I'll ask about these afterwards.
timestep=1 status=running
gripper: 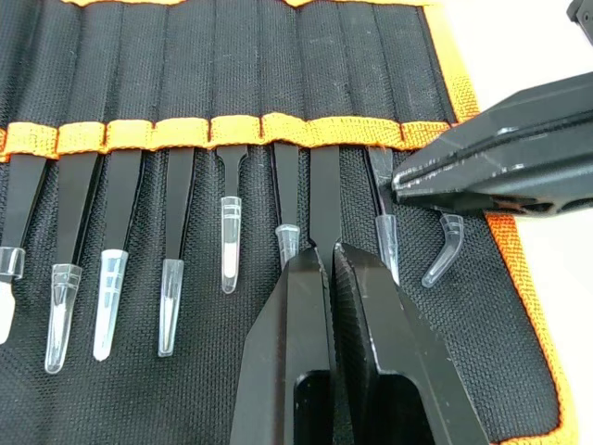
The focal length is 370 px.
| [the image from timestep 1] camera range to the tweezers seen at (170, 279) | 10.0 centimeters |
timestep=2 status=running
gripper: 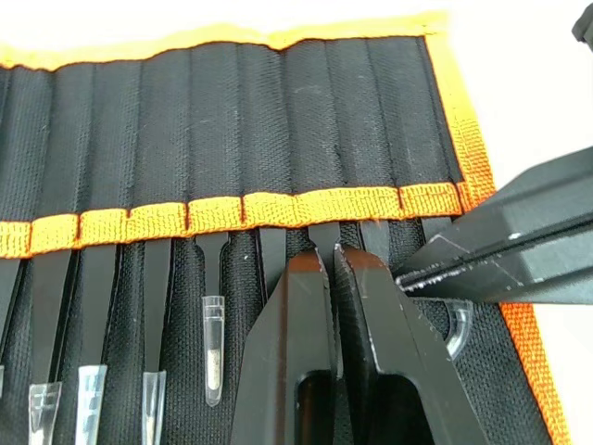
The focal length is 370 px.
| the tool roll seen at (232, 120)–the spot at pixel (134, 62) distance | 4.6 centimeters |
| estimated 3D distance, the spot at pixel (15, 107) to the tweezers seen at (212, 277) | 9.2 centimeters |
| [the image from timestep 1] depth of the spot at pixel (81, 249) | 10.4 centimeters |
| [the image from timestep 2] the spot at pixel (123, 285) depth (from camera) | 10.4 centimeters |
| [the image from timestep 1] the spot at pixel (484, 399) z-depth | 8.8 centimeters |
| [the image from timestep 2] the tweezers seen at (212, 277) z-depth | 10.2 centimeters |
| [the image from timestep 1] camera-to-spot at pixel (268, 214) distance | 11.0 centimeters |
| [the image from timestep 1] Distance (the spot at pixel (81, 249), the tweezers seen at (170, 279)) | 2.9 centimeters |
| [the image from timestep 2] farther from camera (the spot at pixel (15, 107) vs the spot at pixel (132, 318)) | the spot at pixel (15, 107) |
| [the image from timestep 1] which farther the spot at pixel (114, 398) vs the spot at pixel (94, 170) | the spot at pixel (94, 170) |
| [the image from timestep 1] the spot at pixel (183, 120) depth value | 11.8 centimeters |
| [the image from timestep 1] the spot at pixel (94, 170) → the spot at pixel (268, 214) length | 5.6 centimeters |
